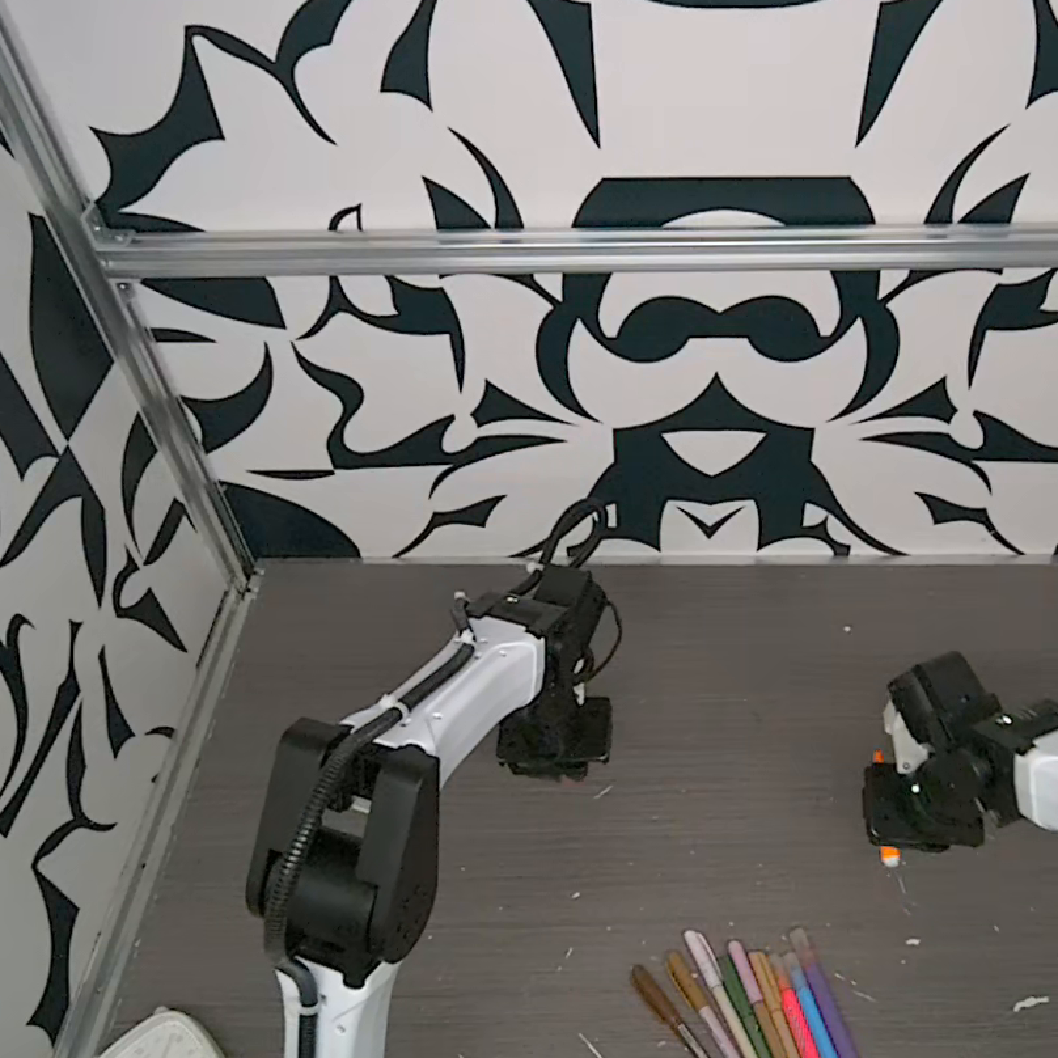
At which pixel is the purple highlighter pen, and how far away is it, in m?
(805, 955), 0.898 m
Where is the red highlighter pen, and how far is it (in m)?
(784, 985), 0.882 m
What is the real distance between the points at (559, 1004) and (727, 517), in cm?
61.5
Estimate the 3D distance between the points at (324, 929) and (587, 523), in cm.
76.4
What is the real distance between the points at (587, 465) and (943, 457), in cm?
42.0
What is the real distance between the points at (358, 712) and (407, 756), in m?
0.05
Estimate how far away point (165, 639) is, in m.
1.12
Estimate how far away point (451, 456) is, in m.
1.15
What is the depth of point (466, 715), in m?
0.64
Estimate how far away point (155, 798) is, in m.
1.08
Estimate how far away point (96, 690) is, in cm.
99.8
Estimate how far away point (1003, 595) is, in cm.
126.0
